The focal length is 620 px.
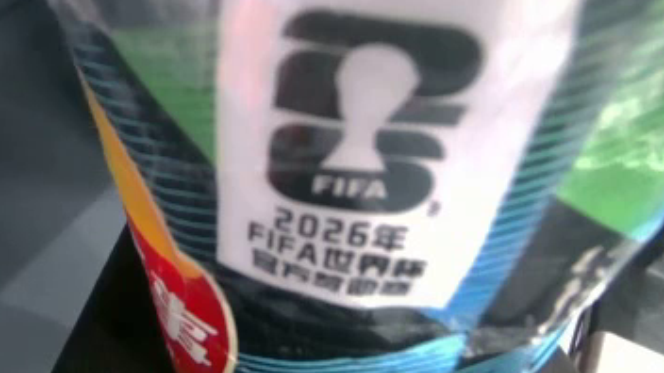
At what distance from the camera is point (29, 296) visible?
28.5 cm

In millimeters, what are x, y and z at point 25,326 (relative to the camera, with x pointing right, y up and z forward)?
(-143, -66, 276)

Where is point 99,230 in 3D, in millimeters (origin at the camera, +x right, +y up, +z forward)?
(-125, -24, 322)

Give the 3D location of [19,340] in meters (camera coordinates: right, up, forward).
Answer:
(-0.143, -0.071, 0.272)

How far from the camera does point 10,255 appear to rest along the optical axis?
0.961ft

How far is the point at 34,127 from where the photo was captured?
0.35 meters

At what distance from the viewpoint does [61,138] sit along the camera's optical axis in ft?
1.15

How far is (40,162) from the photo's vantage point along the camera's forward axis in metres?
0.33

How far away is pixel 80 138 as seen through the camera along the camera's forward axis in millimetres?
356

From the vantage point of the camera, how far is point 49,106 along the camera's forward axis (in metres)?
0.36

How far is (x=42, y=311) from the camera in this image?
0.28 meters

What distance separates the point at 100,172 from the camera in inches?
13.66
